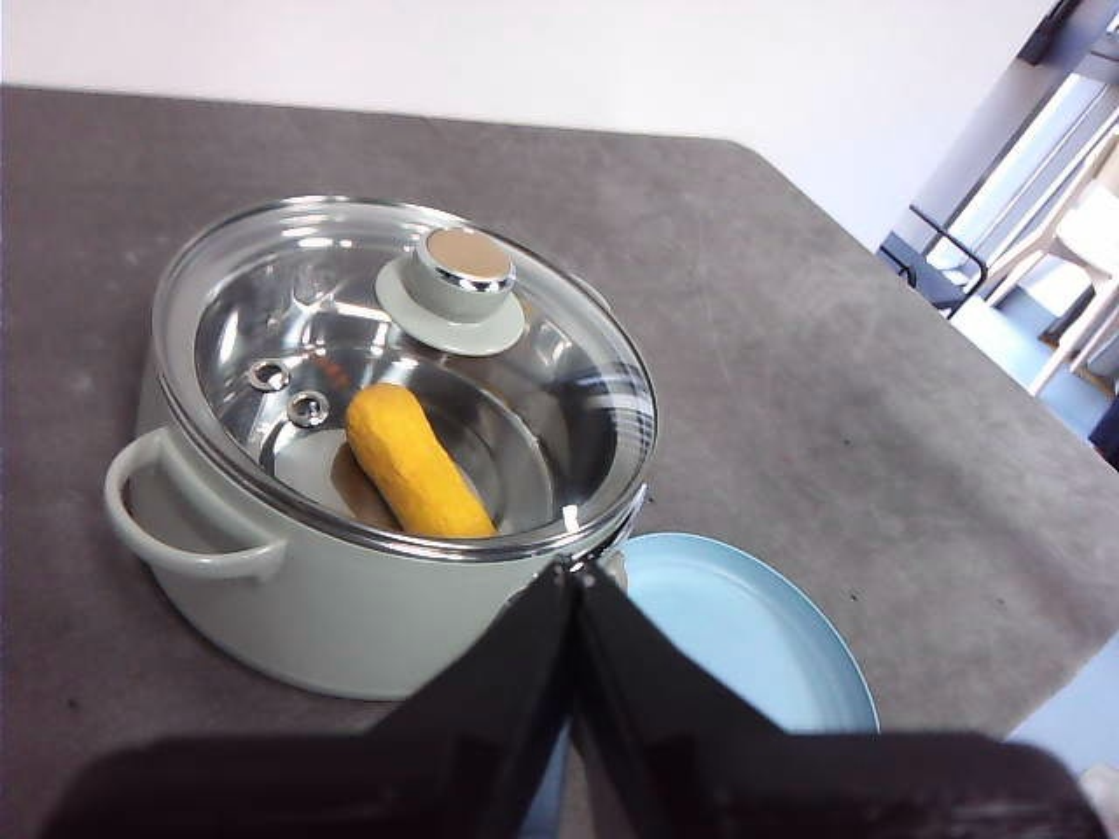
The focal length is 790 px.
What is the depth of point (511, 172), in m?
0.837
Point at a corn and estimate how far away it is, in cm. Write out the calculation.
Location: (417, 462)
Edges: (380, 492), (446, 449)
Span in pixels = √((446 - 380)² + (492 - 449)²) = 79 px
Physical span ≈ 4.0 cm
Depth = focal length · physical span / span in pixels = 790 · 4.0 / 79 = 40.0 cm
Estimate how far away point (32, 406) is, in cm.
44.5
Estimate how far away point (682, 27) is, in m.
0.947
